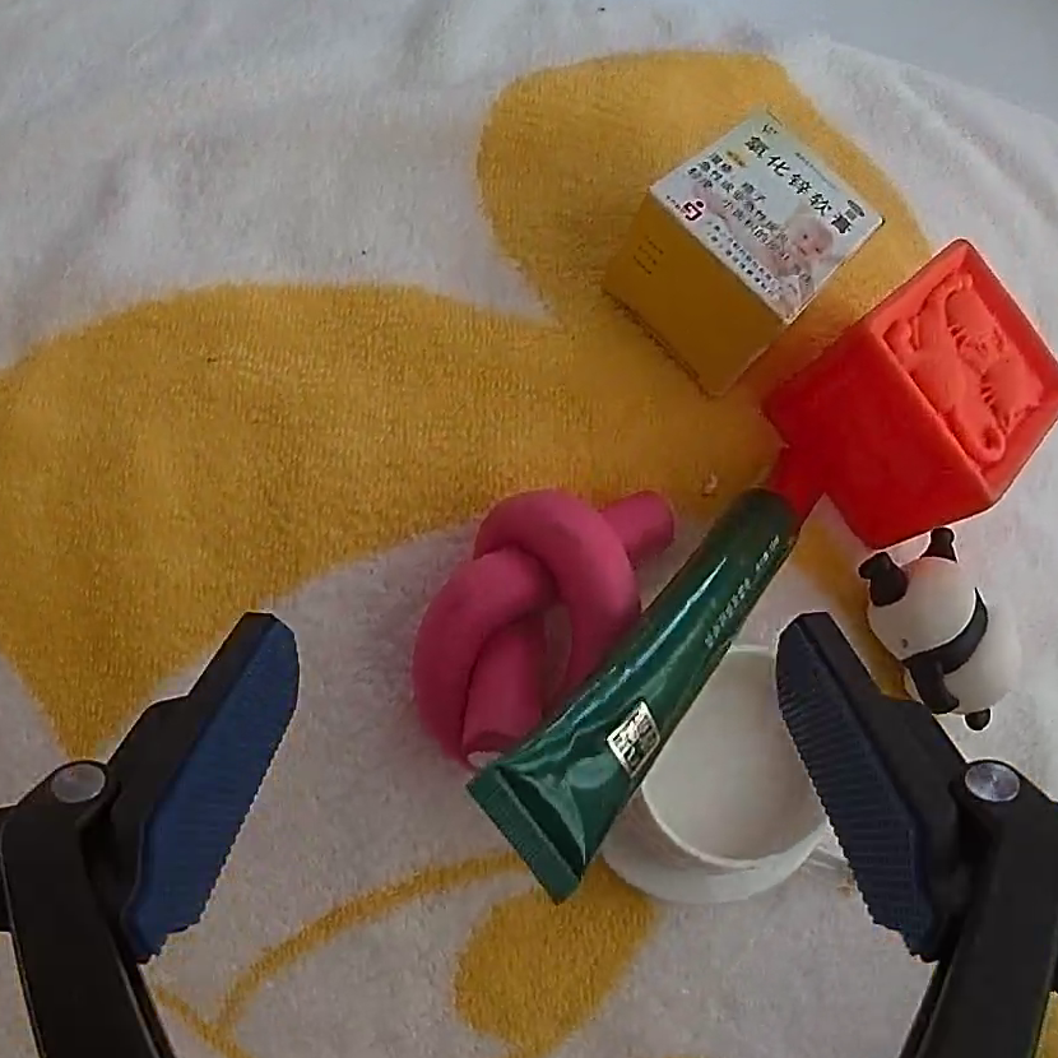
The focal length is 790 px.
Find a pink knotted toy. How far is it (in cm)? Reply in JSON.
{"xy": [525, 627], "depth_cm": 16.0}
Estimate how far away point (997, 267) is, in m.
0.247
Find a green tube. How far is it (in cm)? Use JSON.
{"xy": [659, 672], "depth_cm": 13.5}
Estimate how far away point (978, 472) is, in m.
0.156
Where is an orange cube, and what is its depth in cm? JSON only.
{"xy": [920, 398], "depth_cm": 16.0}
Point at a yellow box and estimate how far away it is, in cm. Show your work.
Position in the image: (736, 258)
Opposite edges: (660, 178), (803, 313)
Apparent size = √((803 - 660)² + (313 - 178)²) = 197 px
Physical size ≈ 4.5 cm
Depth = focal length · physical size / apparent size = 790 · 4.5 / 197 = 18.0 cm
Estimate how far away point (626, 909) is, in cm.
15.7
